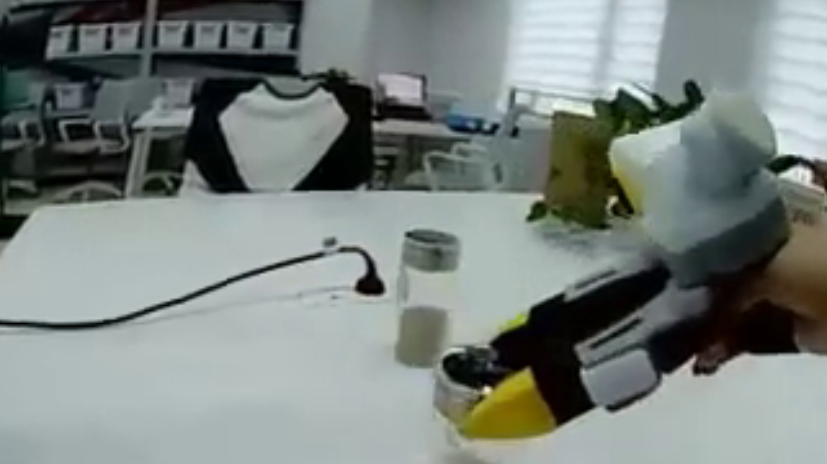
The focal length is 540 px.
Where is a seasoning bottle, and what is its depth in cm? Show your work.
Location: (428, 256)
Endpoints: (417, 364), (433, 231)
Size in the image = sqrt((433 - 417)**2 + (364 - 231)**2) = 134 px
Physical size ~ 12.8 cm
Depth = focal length * physical size / size in the image = 540 * 12.8 / 134 = 51.6 cm
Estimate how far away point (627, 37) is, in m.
2.942
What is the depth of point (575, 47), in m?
3.374
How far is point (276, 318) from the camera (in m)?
0.577
